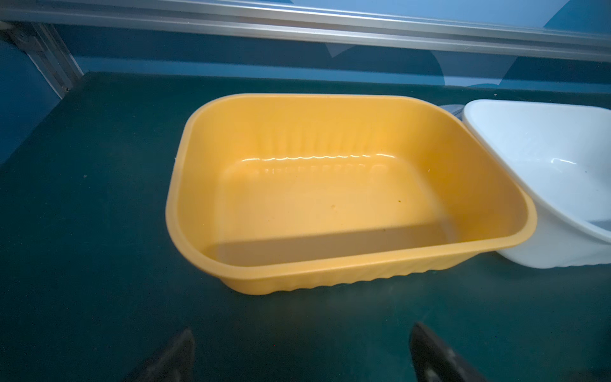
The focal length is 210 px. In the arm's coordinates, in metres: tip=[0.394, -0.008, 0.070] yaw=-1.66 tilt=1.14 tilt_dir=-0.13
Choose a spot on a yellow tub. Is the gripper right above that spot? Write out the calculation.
Yellow tub: at (330, 262)
Where the gripper would land: (291, 351)
Gap right in the image ≈ 0.015 m
Gap up in the image ≈ 0.028 m
Image right, in the arm's axes = (cos(yaw), sin(yaw)) = (cos(-1.66), sin(-1.66)) = (-0.089, -0.996)
Image up, in the arm's axes = (-sin(yaw), cos(yaw)) = (0.996, -0.089)
Move = gap right × image right + gap up × image up = 0.015 × (-0.089, -0.996) + 0.028 × (0.996, -0.089) = (0.027, -0.017) m
Target = tip + move = (0.394, -0.008) + (0.027, -0.017) = (0.421, -0.025) m
Distance to move = √(0.027² + (-0.017)²) = 0.032 m
Lined up (within 0.02 m)? 0.032 ≥ 0.02, so no
